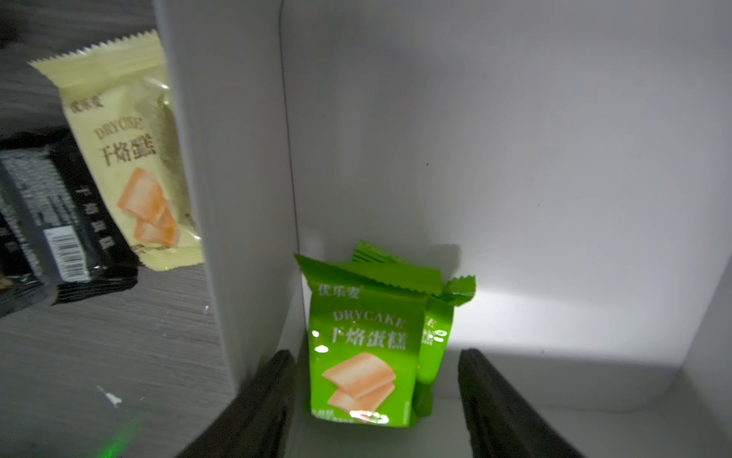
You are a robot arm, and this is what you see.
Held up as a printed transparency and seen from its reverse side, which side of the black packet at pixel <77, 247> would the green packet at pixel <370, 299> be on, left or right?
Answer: Left
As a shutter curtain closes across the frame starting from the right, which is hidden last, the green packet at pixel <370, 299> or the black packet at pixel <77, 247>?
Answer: The black packet
